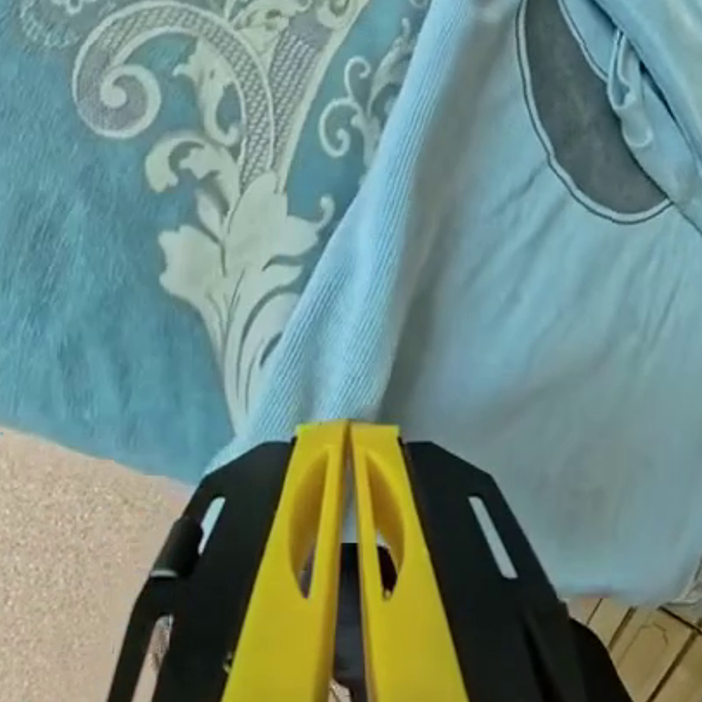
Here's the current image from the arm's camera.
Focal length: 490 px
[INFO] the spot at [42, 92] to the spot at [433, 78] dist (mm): 198
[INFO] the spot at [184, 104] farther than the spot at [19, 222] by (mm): 33
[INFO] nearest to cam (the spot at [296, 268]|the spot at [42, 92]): spot at [42, 92]
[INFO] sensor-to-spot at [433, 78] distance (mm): 251
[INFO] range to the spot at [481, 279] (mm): 331
